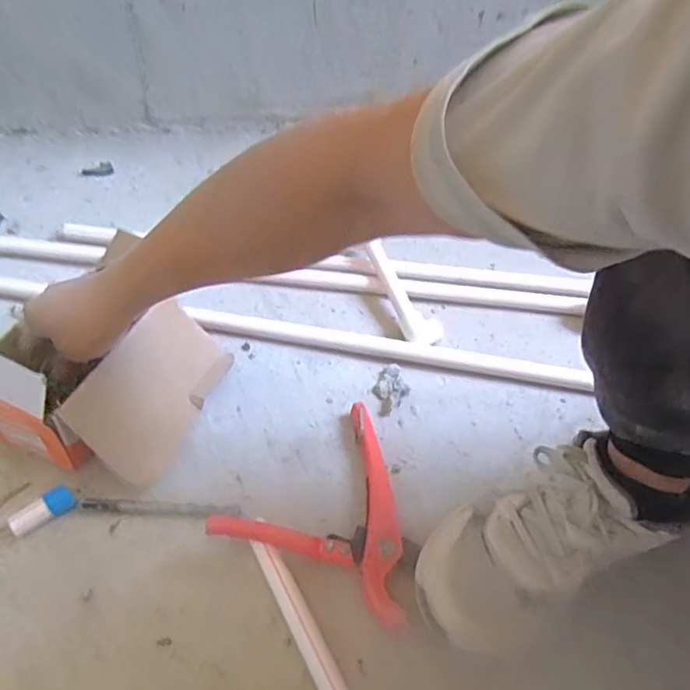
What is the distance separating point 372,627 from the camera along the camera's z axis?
452 millimetres

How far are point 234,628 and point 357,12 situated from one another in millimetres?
793

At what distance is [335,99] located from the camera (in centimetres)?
87.5

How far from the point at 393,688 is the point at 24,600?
1.010 ft

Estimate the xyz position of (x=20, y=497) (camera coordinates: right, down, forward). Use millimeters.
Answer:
(-298, 140, 501)

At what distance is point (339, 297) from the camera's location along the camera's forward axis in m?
0.680

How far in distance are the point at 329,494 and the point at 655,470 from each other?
27.8cm

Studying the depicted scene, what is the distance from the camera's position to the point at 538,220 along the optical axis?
0.226m

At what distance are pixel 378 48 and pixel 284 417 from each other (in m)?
0.589

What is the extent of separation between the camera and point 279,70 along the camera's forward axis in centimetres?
83.3

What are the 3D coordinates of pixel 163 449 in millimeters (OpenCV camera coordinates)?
(-175, 101, 528)

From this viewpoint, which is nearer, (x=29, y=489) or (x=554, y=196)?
(x=554, y=196)

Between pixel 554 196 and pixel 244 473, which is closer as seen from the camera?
pixel 554 196

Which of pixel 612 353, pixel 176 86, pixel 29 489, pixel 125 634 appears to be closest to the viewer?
pixel 612 353

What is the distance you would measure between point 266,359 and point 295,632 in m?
0.289

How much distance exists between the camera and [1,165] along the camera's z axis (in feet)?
2.684

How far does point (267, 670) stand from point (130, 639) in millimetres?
112

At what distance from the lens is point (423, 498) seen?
52.7cm

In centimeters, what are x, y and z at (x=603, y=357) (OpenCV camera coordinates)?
(17.4, 0.9, 36.8)

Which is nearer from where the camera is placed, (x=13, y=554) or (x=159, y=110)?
(x=13, y=554)

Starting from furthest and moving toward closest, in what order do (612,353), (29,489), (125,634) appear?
(29,489)
(125,634)
(612,353)

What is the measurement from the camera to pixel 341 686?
41.1 centimetres

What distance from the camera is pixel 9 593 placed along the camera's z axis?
0.451 meters
